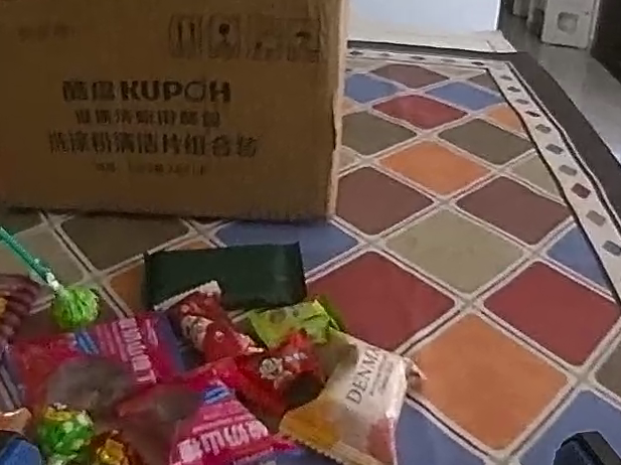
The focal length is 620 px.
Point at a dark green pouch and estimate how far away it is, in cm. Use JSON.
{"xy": [223, 273], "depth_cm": 33.3}
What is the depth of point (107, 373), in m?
0.265
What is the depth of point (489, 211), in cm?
41.0
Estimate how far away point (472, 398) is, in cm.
27.5
